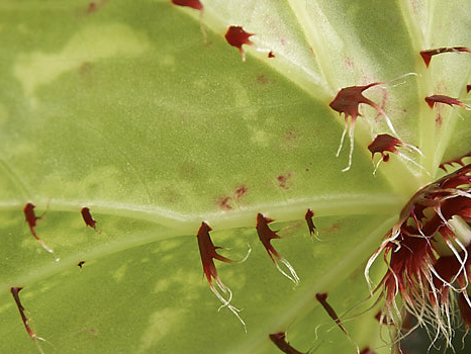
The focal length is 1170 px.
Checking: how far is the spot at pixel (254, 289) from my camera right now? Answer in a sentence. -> The camera is separated from the spot at pixel (254, 289) by 17.7 centimetres.
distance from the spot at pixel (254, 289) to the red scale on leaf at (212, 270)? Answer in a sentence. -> The straight-line distance between the spot at pixel (254, 289) and the red scale on leaf at (212, 270) is 1.3 centimetres.
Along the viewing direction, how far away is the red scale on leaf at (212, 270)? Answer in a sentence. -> The red scale on leaf at (212, 270) is at a depth of 16.7 centimetres.
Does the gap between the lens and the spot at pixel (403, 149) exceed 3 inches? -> Yes
